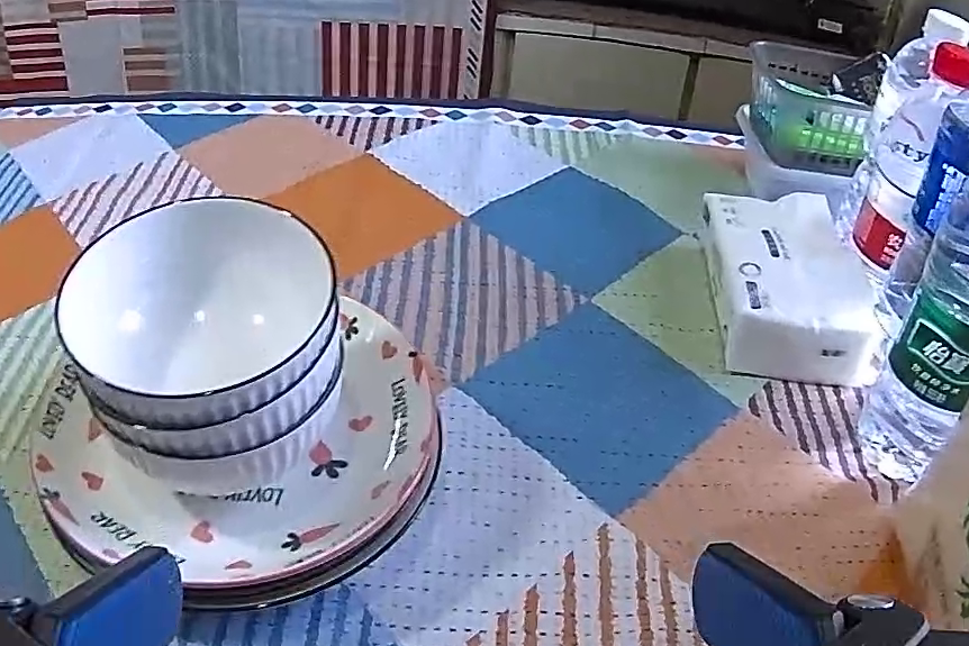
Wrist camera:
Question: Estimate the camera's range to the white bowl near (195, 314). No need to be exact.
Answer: approximately 0.35 m

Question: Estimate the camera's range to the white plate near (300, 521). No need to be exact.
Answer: approximately 0.38 m

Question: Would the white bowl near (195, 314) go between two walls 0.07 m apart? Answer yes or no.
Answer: no

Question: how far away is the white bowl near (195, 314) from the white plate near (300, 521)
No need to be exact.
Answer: approximately 0.11 m

